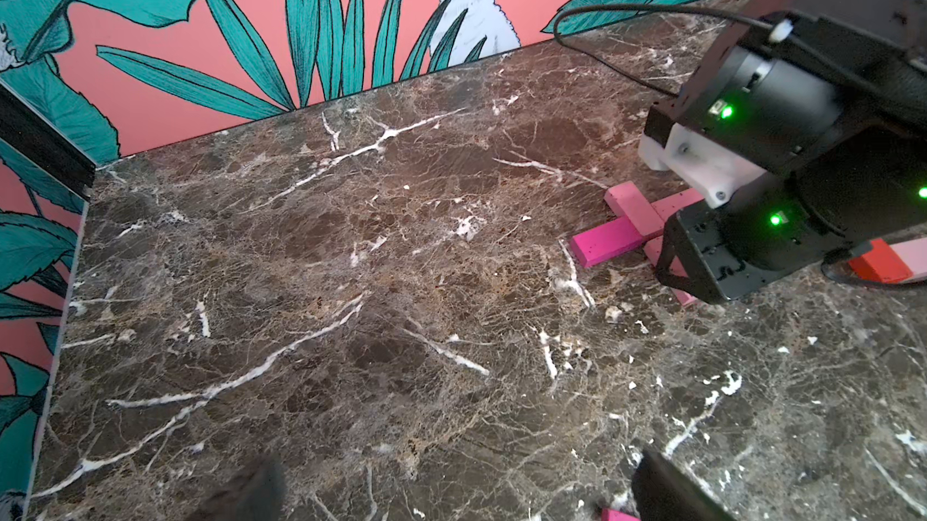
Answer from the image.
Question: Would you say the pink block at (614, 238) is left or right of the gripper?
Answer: Right, judging by the image.

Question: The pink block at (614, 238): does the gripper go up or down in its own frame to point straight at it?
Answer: You'd move down.

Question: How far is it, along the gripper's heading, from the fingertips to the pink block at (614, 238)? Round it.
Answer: 26 centimetres.

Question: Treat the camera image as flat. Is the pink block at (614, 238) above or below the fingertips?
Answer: The pink block at (614, 238) appears above the fingertips in the camera image.

